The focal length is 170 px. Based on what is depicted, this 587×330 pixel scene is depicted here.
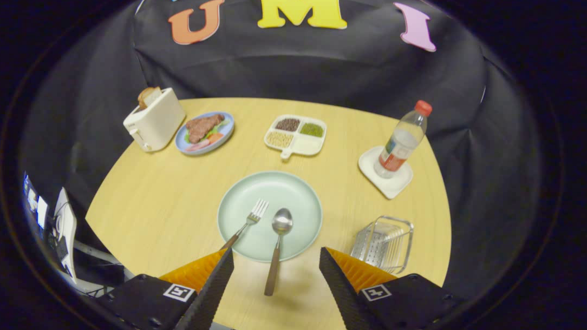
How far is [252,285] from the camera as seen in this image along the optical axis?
22.2cm

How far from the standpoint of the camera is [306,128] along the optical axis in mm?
500

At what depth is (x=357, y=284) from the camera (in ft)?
0.248

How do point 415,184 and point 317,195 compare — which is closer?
point 317,195

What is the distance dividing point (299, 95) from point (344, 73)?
23.0 cm

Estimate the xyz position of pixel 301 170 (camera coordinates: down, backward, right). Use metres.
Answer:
(0.015, -0.405, 0.018)

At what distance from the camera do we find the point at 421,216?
308 mm

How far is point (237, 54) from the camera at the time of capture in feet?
1.849

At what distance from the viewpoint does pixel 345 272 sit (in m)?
0.093

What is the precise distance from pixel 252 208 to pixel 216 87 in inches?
27.94

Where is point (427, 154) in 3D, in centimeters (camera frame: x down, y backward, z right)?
(-4.8, -45.6, 45.4)

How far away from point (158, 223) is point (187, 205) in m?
0.096

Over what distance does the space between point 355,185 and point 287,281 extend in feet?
0.887

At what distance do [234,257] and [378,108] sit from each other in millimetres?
816

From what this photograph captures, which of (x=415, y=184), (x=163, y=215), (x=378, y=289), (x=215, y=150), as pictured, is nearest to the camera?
(x=378, y=289)

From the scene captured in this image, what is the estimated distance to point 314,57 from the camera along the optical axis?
54.9 centimetres

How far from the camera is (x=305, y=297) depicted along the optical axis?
20.8 centimetres

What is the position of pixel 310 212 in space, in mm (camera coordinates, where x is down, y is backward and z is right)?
(103, -320, 33)

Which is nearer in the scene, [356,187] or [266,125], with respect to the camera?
[356,187]

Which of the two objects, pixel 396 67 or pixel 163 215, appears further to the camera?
pixel 396 67

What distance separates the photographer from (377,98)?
648 mm

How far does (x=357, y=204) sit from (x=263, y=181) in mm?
207

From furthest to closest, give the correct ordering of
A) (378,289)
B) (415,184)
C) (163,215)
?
(415,184)
(163,215)
(378,289)
